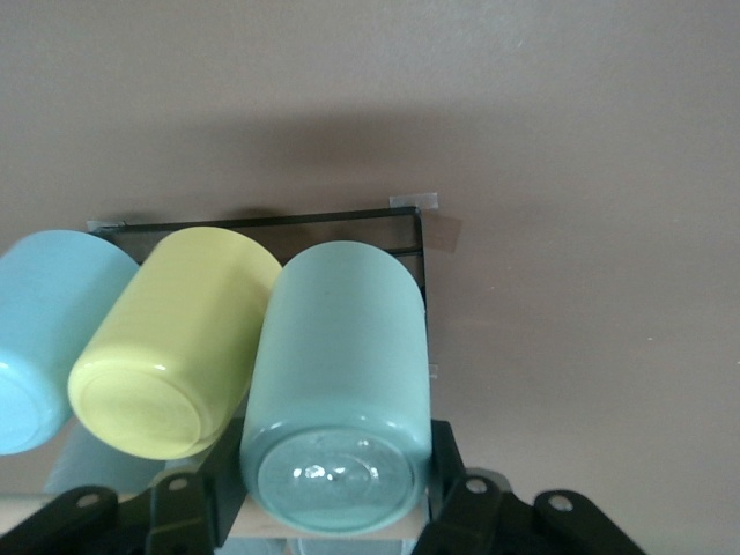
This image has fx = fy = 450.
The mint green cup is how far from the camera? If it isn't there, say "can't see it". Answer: 12.8 cm
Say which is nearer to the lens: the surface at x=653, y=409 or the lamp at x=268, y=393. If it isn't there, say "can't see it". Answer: can't see it
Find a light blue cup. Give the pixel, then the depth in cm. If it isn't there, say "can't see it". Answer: x=45, y=335, 17.2 cm
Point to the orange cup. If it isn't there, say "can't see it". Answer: can't see it
